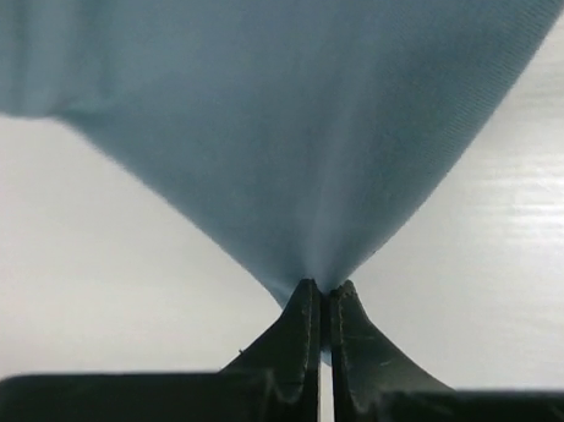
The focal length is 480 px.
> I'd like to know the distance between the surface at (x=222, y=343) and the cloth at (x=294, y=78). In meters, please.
0.156m
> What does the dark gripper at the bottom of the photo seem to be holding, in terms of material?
It seems to be soft woven or knitted fabric.
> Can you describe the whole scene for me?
A blue-grey piece of material hangs down to a point, where the tips of a dark gripper meet at its lower end. Behind it is a pale, plain surface with a soft shine on the right side. The picture is somewhat blurry.
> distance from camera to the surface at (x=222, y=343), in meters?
0.266m
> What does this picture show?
It shows a dark two-fingered gripper pinching the corner of a blue-grey cloth above a pale surface.
